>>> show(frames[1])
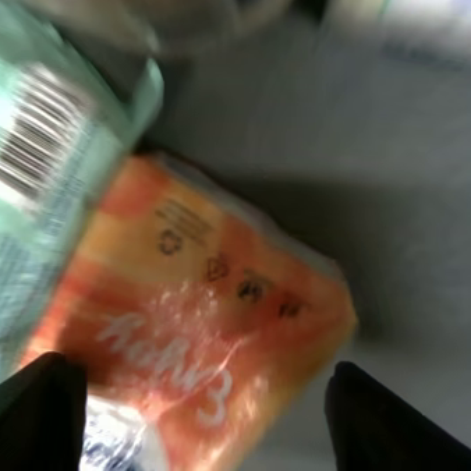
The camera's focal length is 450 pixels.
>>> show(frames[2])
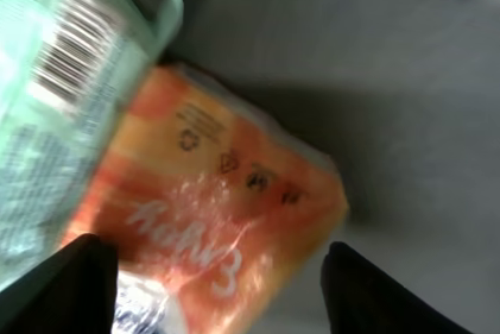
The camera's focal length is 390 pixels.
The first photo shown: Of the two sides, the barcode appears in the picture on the left.
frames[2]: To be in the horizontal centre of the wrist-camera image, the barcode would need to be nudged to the right.
